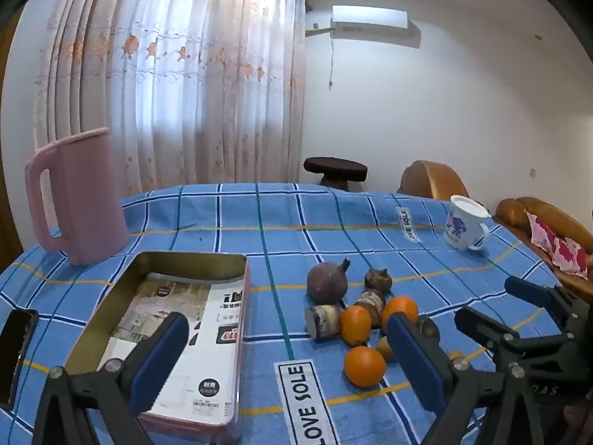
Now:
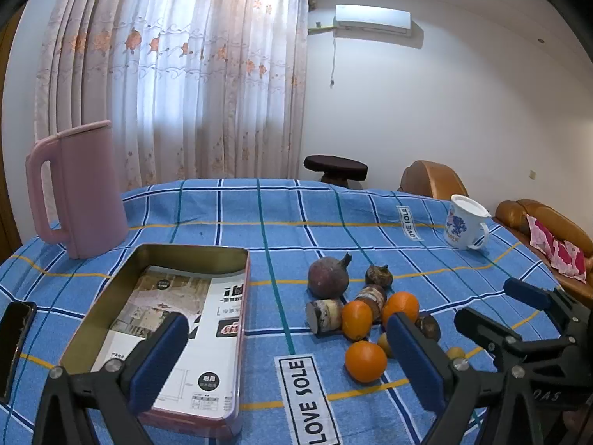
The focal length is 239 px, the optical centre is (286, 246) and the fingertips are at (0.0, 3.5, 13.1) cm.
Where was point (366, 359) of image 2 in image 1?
[365, 364]
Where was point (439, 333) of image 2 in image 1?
[439, 336]
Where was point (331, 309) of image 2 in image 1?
[329, 314]
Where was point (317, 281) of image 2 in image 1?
[316, 286]
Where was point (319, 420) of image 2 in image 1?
[318, 425]
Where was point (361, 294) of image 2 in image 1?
[360, 299]
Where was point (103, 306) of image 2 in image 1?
[104, 313]
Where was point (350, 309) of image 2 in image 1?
[349, 314]
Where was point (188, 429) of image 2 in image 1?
[190, 435]
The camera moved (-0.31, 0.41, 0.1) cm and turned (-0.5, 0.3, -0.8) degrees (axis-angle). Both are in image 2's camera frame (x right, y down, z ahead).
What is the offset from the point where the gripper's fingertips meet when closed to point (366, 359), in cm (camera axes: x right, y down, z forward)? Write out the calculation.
In image 1: (365, 364)
Lens distortion: too large to triangulate
Depth by eye ~ 17.4 cm
Right of the camera ~ 6.6 cm
Down from the camera ~ 9.4 cm
Offset = (right, down, depth) - fingertips = (6.6, 9.4, 17.4) - (0.0, 3.5, 13.1) = (6.6, 5.9, 4.3) cm
Between the fingers? no
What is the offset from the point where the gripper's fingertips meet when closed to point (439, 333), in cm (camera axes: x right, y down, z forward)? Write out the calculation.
In image 1: (439, 336)
Lens distortion: too large to triangulate
Depth by eye ~ 21.1 cm
Right of the camera ~ 17.0 cm
Down from the camera ~ 9.6 cm
Offset = (right, down, depth) - fingertips = (17.0, 9.6, 21.1) - (0.0, 3.5, 13.1) = (17.0, 6.1, 8.0) cm
Between the fingers? no
